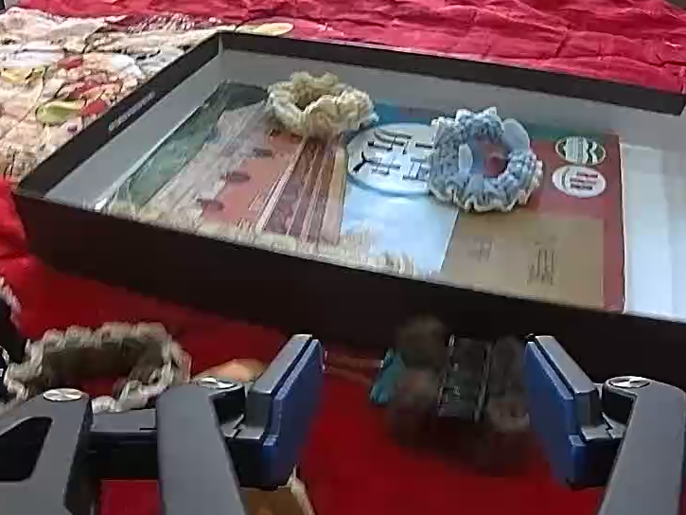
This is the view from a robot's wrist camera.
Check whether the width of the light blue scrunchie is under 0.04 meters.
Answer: No.
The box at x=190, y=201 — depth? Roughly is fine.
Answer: 0.35 meters.
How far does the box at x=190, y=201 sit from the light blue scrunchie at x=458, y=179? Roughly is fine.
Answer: 0.14 meters.
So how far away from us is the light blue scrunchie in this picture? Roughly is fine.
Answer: 0.35 meters.
